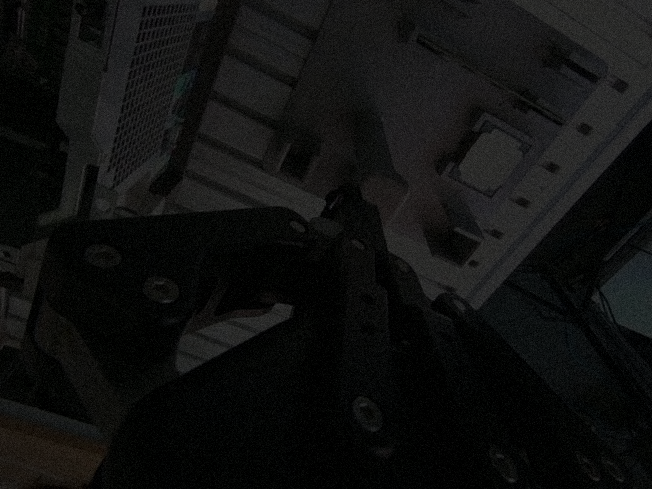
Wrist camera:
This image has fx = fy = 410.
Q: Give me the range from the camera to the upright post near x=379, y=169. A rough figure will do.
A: 9 in.
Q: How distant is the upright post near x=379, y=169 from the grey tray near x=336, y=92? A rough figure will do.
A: 5 in.
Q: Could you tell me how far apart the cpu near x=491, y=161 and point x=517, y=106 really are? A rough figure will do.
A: 2 in.
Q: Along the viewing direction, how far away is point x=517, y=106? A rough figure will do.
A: 13 in.
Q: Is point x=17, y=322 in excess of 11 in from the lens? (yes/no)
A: Yes.
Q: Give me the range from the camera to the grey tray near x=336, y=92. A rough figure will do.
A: 13 in.
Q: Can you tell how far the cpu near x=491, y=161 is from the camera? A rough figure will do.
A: 13 in.
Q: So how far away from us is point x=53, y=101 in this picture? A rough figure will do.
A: 13 in.
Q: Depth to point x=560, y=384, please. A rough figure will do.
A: 68 in.
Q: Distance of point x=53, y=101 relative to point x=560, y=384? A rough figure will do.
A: 79 in.
